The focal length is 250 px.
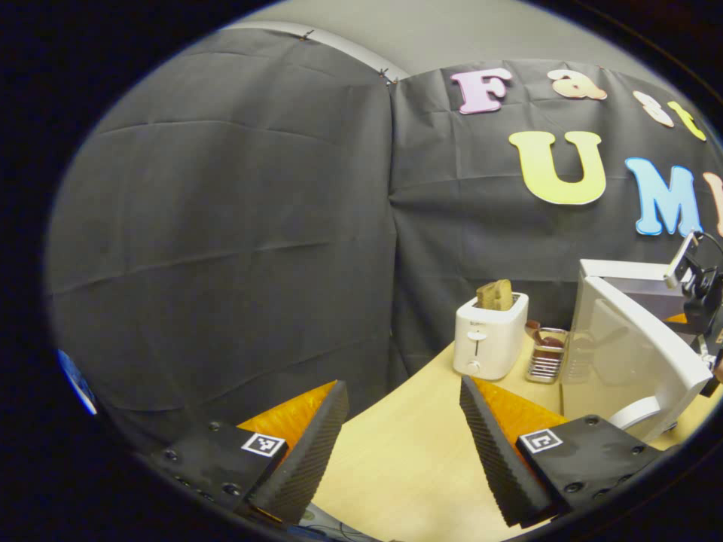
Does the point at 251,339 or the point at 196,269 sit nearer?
the point at 196,269

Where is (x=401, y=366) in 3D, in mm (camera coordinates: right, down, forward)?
(174, 519, 1049)

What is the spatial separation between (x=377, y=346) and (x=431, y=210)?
25.45 inches

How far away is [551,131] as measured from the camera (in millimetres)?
521

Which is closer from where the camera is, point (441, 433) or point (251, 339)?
point (441, 433)

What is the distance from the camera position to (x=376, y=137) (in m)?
0.84

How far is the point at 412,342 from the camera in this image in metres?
1.04

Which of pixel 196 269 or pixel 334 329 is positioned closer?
pixel 196 269

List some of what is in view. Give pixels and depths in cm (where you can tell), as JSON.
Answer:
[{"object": "white toaster", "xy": [489, 335], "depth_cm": 42.8}, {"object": "wooden table", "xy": [408, 452], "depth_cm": 27.3}, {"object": "microwave", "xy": [620, 278]}, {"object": "small metal rack", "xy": [547, 359], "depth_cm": 37.6}]

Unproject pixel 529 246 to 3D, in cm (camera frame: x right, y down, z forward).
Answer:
(56.8, -10.1, 67.2)

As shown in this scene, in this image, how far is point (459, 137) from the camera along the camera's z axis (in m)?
0.76

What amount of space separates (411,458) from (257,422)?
12.81 inches

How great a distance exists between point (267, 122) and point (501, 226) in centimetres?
86.8

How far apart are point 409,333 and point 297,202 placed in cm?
76.9

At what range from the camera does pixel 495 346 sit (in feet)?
1.39

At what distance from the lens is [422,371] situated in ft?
1.75

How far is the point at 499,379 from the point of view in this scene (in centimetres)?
43.9

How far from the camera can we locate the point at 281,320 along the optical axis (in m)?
0.65
